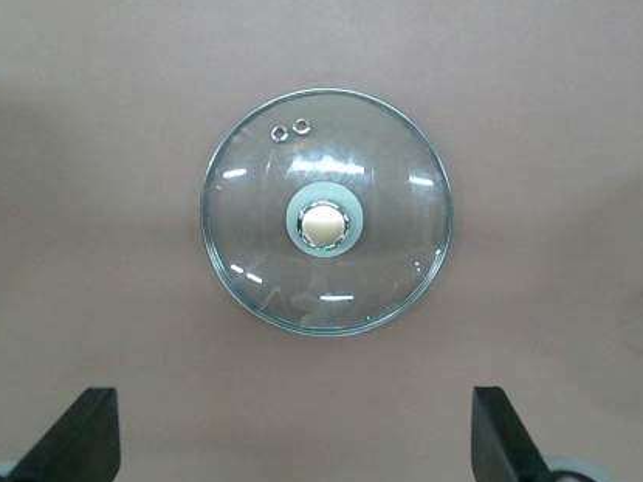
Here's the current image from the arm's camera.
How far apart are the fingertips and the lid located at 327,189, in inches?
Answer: Approx. 15.2 in.
